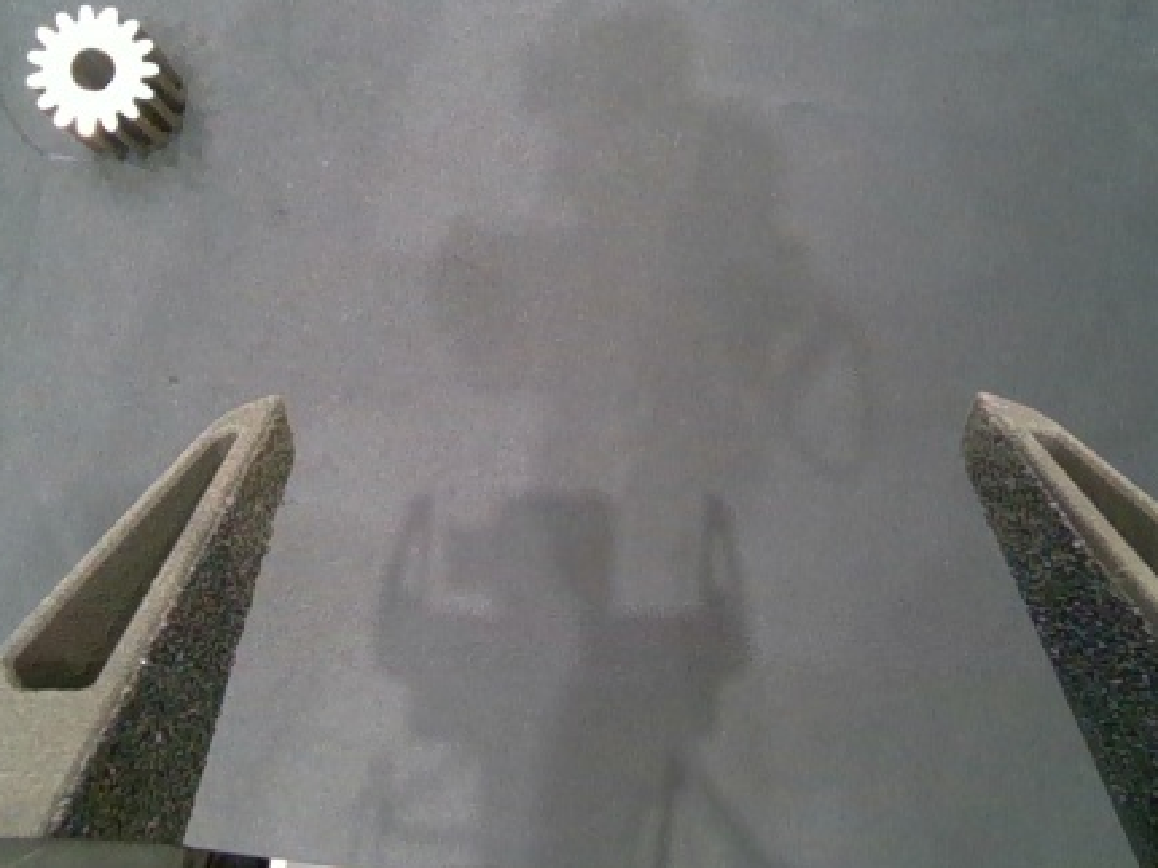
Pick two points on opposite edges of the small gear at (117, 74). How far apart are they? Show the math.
Real size: about 4.1 cm
Endpoints: (55, 123), (155, 45)
Size in the image = sqrt((155 - 55)^2 + (123 - 45)^2) = 127 px
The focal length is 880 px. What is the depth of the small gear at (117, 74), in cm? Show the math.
Depth = focal length * real size / size in the image = 880 * 4.1 / 127 = 28.4 cm
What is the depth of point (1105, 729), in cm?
9.3
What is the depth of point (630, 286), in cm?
31.5
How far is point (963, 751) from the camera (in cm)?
31.5
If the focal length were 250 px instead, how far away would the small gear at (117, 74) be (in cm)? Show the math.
Depth = focal length * real size / size in the image = 250 * 4.1 / 127 = 8.1 cm
